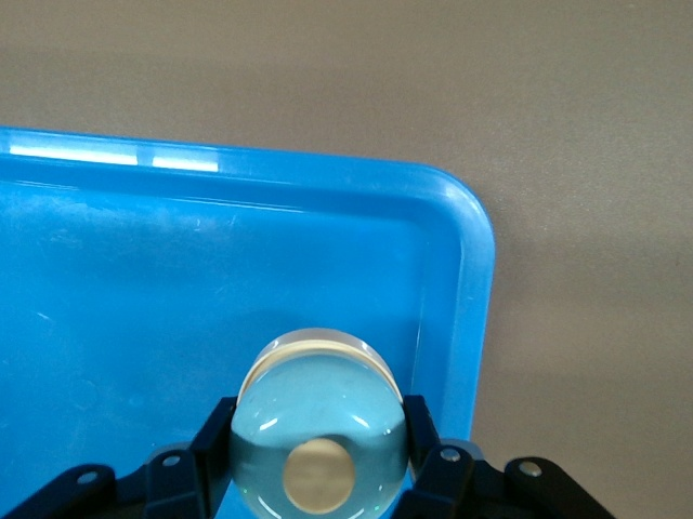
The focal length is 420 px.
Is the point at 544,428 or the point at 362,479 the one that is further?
the point at 544,428

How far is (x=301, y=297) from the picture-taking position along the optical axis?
206mm

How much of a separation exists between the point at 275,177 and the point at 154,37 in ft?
0.336

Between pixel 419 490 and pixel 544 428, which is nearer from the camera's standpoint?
pixel 419 490

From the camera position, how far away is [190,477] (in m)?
0.104

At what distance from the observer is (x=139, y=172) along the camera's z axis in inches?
6.93

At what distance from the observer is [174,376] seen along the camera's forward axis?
21.5cm

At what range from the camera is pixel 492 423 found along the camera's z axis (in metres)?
0.209

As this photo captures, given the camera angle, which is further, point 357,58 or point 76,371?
point 76,371

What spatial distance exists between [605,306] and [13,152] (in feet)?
0.904

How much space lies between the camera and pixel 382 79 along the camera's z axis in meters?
0.195

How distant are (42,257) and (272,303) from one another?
122 mm

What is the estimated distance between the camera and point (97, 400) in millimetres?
220

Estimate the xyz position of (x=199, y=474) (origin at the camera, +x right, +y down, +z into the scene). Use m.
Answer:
(-0.040, 0.057, 0.112)

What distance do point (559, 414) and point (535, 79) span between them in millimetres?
162

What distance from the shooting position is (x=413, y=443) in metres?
0.126

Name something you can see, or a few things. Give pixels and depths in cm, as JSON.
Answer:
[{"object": "pale blue bell", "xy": [319, 401], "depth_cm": 12.1}]

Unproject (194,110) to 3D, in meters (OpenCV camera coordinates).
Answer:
(-0.075, -0.073, 0.203)
